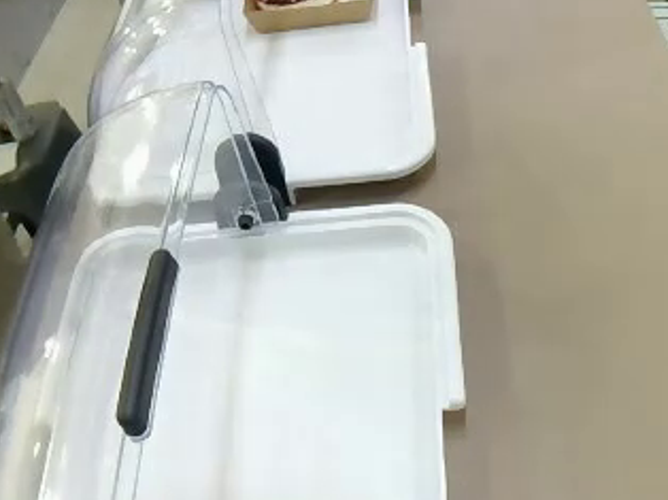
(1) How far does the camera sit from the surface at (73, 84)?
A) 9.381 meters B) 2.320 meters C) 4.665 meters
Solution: B)
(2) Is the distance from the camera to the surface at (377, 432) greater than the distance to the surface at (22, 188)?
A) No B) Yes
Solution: A)
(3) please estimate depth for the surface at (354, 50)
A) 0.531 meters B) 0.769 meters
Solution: B)
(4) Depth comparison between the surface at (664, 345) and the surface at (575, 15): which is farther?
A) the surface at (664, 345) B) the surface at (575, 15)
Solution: B)
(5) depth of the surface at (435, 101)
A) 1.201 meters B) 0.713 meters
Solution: B)
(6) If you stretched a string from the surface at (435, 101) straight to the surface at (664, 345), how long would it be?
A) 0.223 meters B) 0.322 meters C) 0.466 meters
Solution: B)
